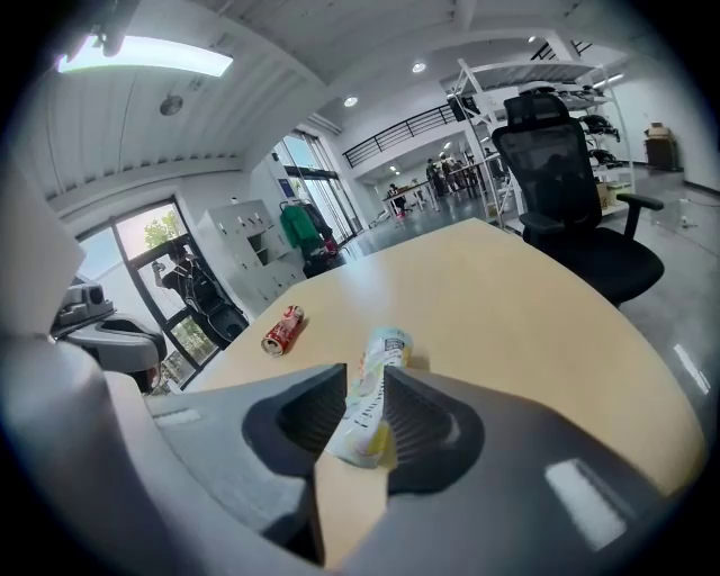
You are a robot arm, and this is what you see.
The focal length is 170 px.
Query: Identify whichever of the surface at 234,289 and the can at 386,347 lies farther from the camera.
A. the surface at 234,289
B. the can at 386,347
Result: A. the surface at 234,289
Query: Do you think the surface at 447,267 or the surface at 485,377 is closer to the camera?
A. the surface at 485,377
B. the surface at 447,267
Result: A. the surface at 485,377
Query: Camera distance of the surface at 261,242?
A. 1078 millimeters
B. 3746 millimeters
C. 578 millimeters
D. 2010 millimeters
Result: D. 2010 millimeters
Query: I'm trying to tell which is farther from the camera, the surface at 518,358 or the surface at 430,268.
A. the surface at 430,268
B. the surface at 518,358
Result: A. the surface at 430,268
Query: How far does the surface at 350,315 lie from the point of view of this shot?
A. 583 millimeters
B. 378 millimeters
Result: B. 378 millimeters
